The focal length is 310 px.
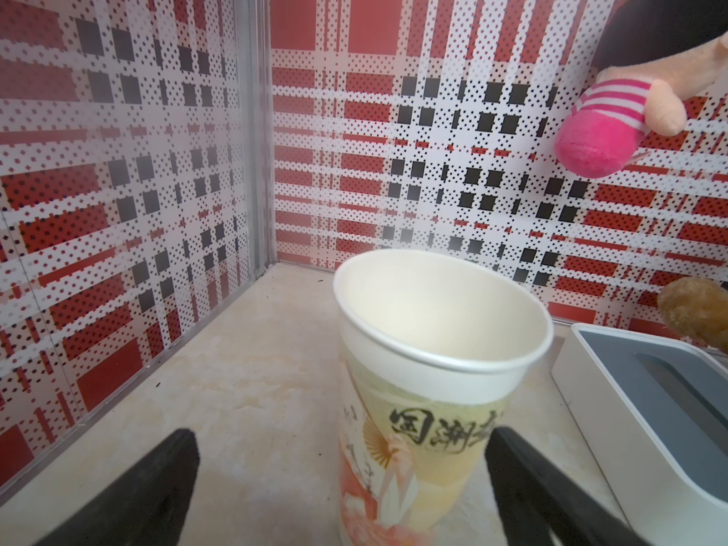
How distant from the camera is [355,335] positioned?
4.39 inches

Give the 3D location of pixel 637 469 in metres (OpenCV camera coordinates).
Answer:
(0.192, 0.130, 0.233)

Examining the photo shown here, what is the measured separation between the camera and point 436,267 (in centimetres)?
17.2

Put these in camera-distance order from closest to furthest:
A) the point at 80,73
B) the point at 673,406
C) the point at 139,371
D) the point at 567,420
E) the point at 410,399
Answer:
the point at 410,399 < the point at 80,73 < the point at 673,406 < the point at 567,420 < the point at 139,371

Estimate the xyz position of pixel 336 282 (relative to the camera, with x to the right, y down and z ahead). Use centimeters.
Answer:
(-1.2, 0.4, 13.2)

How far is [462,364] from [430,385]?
14 mm

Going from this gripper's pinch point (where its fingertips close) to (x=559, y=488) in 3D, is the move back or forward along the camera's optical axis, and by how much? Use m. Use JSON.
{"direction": "back", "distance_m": 0.026}

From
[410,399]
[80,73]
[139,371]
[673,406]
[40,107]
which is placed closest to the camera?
[410,399]

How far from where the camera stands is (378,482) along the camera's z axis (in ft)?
0.451

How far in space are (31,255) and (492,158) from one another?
0.520 m

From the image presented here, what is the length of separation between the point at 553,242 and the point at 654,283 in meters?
0.153

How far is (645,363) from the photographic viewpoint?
308 millimetres

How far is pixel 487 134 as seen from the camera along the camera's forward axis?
1.447 feet

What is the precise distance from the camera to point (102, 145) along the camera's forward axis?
0.258 meters

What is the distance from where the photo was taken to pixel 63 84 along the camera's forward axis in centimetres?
22.0

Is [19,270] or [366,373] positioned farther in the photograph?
[19,270]

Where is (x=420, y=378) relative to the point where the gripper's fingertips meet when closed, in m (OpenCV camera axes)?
(0.026, -0.017, 0.008)

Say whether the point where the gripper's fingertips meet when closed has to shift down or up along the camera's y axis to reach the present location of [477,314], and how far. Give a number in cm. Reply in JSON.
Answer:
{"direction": "up", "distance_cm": 3.0}

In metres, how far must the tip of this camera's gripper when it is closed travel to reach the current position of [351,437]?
0.047

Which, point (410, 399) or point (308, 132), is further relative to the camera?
point (308, 132)

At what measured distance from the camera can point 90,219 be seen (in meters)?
0.259

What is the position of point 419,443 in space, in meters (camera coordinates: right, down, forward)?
(0.021, 0.060, 0.118)

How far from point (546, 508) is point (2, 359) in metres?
0.348

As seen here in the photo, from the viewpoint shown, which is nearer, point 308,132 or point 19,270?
point 19,270

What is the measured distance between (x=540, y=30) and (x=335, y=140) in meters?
0.283

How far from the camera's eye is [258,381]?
29.9cm

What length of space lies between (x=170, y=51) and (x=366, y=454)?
1.320ft
